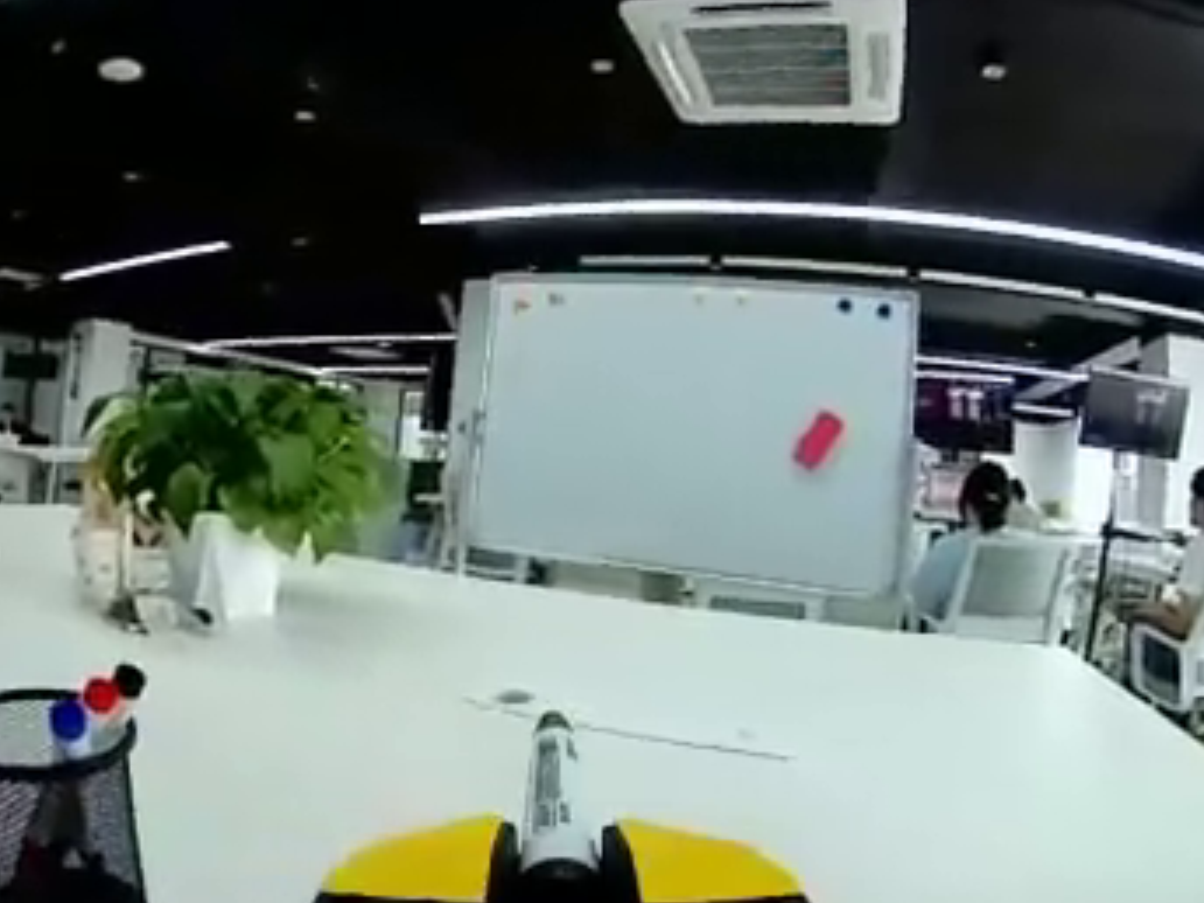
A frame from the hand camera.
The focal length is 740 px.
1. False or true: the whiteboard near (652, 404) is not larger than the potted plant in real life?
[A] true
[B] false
B
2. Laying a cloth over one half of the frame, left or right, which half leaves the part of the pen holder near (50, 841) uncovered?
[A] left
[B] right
B
